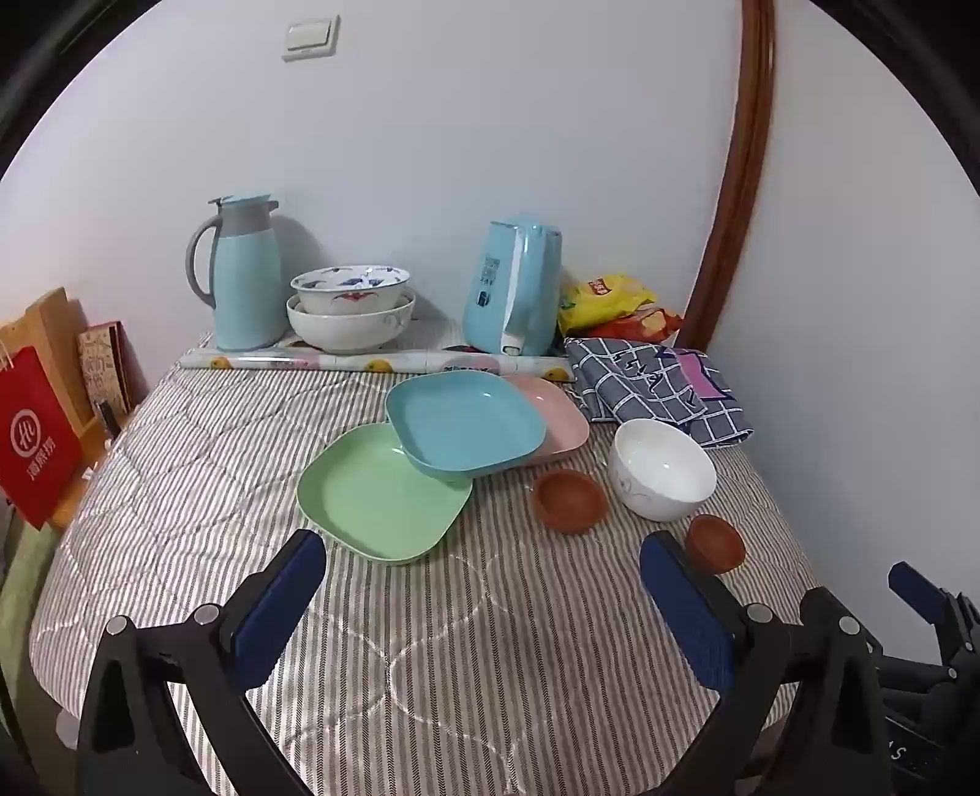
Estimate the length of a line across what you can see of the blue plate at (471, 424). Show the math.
Actual size ≈ 13.7 cm
Edge pixels: (399, 437), (533, 407)
Apparent size = sqrt((533 - 399)^2 + (437 - 407)^2) = 137 px
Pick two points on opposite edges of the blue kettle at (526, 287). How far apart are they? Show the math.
Actual size ≈ 12.7 cm
Edge pixels: (473, 280), (559, 292)
Apparent size = sqrt((559 - 473)^2 + (292 - 280)^2) = 87 px
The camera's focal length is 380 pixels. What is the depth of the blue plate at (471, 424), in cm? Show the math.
Distance = focal length * actual size / apparent size = 380 * 13.7 / 137 = 38.0 cm
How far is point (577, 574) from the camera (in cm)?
30.3
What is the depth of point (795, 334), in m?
0.464
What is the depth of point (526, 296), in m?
0.444
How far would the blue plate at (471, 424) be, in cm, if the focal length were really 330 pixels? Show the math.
Distance = focal length * actual size / apparent size = 330 * 13.7 / 137 = 33.0 cm
